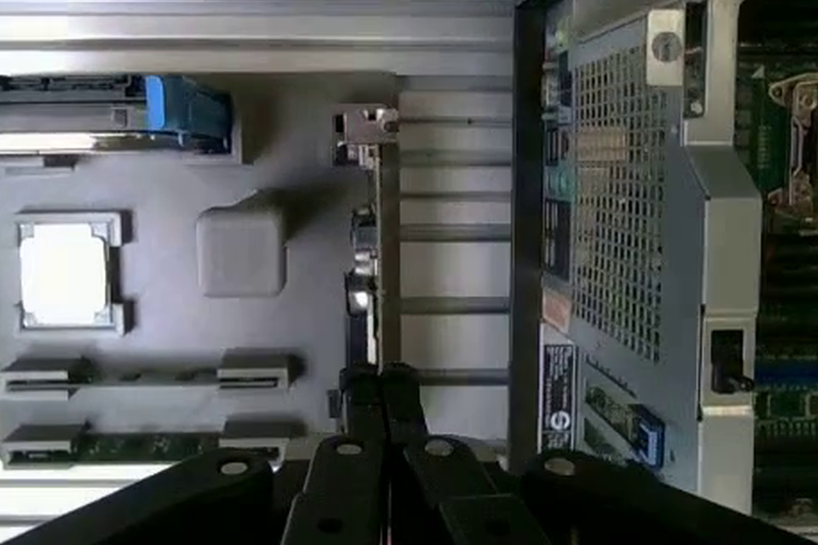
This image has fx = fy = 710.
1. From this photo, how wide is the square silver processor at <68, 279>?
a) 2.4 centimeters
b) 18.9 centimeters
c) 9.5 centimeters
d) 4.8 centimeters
d
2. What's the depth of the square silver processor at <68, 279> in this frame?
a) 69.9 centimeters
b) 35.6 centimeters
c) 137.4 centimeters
b
